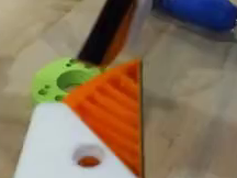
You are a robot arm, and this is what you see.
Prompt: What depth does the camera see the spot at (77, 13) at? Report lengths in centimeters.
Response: approximately 55.8 centimeters

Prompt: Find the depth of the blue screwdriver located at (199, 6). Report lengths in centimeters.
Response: approximately 51.1 centimeters

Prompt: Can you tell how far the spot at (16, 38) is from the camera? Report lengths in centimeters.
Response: approximately 50.7 centimeters

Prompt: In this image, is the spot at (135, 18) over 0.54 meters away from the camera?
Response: no

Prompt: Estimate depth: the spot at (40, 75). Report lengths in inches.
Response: approximately 16.6 inches

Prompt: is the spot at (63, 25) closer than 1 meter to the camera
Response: yes

